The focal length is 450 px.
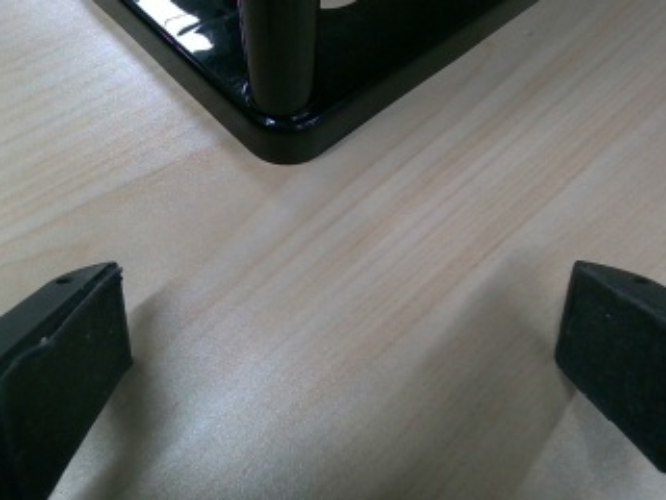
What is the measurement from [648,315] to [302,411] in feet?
0.203

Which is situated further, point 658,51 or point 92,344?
point 658,51

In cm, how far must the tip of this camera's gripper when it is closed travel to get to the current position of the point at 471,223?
3.6

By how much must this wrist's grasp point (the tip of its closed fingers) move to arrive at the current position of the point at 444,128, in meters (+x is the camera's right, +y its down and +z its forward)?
(0.030, -0.041, 0.015)

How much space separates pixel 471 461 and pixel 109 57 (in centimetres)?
14.4

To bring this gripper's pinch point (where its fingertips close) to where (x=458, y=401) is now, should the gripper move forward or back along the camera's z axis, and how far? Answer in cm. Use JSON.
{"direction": "back", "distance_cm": 1.8}

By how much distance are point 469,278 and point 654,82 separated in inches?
3.66

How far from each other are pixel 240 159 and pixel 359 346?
58 millimetres

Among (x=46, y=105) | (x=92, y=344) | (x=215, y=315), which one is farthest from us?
(x=46, y=105)

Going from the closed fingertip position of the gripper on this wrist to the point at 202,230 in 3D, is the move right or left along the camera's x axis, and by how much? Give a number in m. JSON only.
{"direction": "left", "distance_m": 0.032}

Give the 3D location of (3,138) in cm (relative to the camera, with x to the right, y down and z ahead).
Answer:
(-9.0, -3.0, 11.6)

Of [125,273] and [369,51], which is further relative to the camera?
[369,51]

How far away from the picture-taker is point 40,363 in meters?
0.058

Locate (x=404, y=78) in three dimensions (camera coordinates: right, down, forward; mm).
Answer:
(19, -47, 126)

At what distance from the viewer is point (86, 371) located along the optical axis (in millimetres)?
69

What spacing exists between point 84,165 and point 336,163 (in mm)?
66

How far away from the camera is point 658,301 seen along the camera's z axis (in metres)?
0.073

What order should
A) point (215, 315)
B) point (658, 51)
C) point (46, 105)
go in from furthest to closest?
1. point (658, 51)
2. point (46, 105)
3. point (215, 315)

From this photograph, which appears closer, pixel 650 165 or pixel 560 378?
pixel 560 378

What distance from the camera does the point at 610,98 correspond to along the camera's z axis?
13.8cm

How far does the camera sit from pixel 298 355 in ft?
0.318

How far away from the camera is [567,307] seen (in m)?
0.087

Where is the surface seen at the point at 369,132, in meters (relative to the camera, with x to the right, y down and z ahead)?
(0.010, -0.032, 0.126)

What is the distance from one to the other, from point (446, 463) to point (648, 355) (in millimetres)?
41

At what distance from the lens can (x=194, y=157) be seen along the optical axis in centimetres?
11.8

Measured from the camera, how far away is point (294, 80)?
0.102 m

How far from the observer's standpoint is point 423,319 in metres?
0.103
